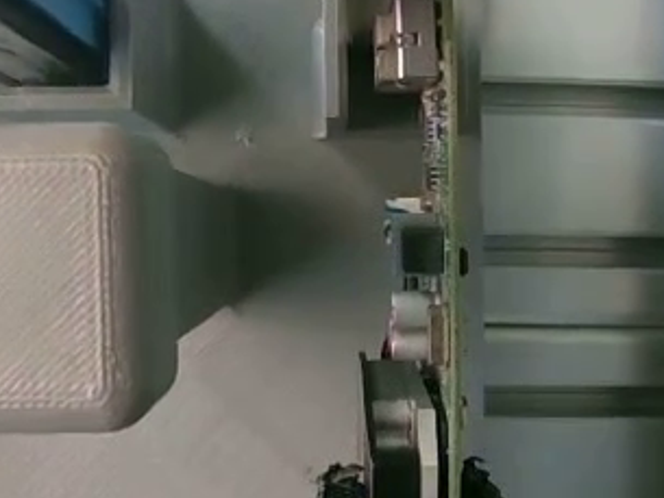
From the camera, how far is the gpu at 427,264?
5.7 inches.
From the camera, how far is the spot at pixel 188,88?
8.7 inches.
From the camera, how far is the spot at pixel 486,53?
8.8 inches.
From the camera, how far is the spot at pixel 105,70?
7.3 inches.
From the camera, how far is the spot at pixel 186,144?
8.7 inches.
